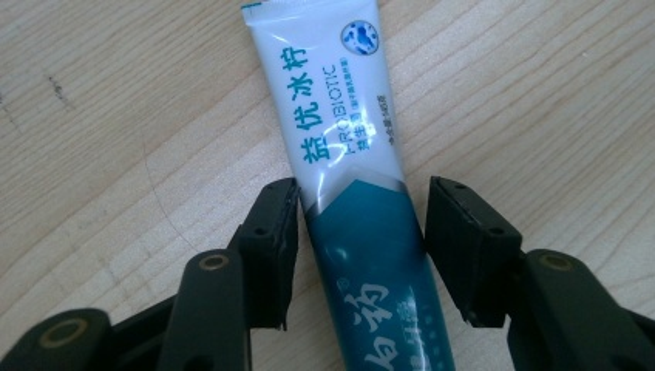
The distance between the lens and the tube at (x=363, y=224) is 8.6 cm.
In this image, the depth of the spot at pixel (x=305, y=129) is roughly 10.3 cm.
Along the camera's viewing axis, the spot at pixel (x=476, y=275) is 7.1 cm out.
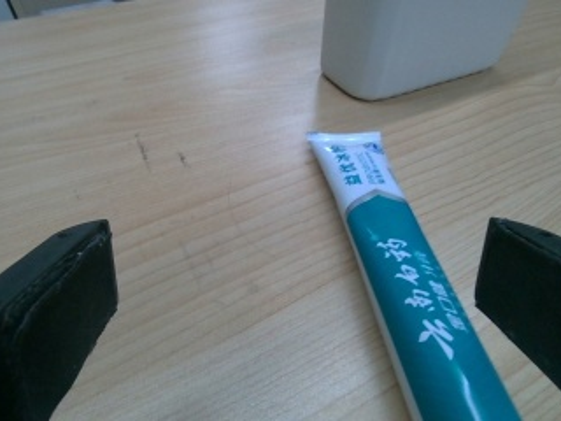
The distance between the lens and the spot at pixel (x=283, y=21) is 38.7 cm.
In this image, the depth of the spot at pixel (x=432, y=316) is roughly 13.7 cm.
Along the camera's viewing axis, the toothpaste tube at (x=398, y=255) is 15.8 cm out.
